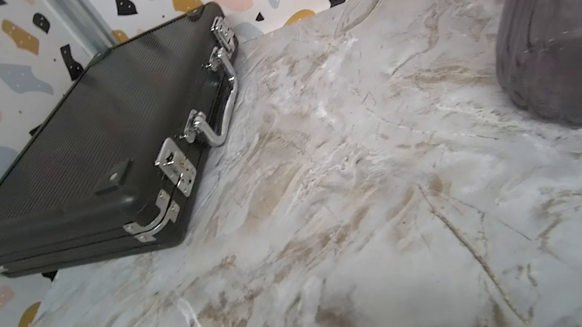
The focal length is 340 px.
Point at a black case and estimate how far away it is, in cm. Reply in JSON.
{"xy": [93, 198], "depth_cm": 24.4}
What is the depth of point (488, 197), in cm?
19.9
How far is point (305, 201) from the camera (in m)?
0.250
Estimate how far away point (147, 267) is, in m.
0.271
